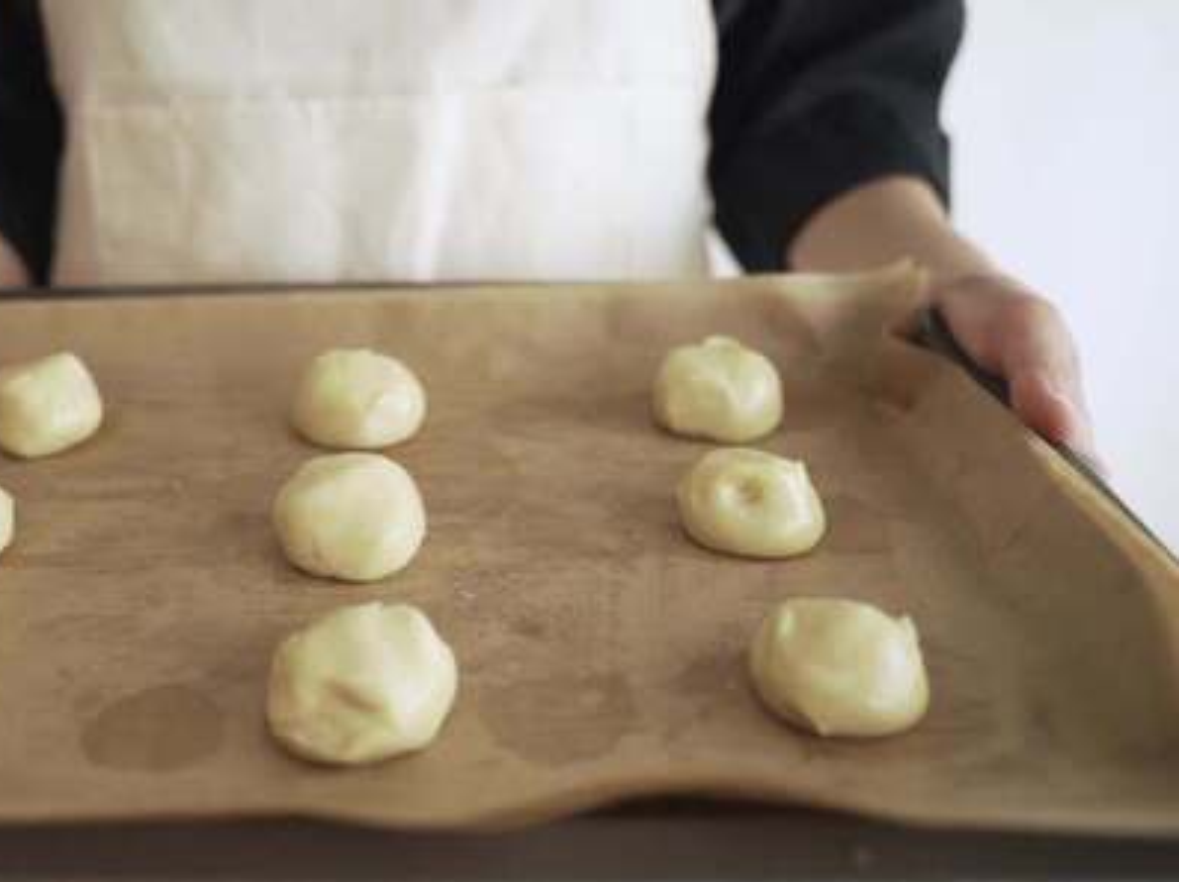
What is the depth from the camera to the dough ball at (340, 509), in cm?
52.9
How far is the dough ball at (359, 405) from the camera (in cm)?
58.5
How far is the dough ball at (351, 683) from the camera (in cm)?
46.3
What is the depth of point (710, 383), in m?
0.585
